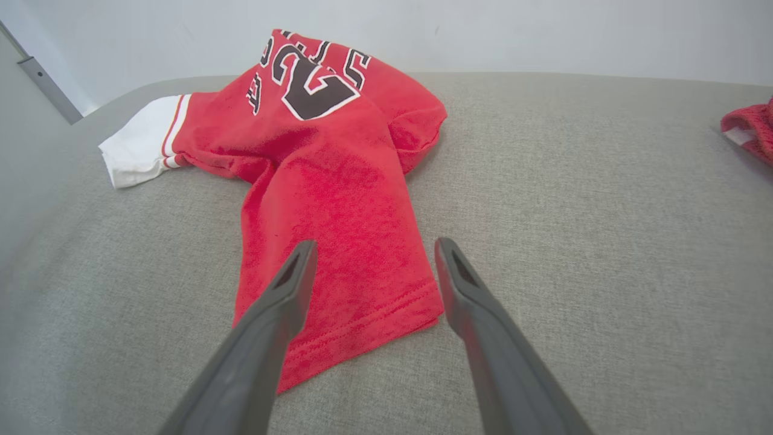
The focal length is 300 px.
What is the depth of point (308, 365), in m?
0.152
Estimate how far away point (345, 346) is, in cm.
15.5
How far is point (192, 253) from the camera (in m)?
0.209
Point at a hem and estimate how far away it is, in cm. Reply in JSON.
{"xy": [363, 319], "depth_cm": 15.8}
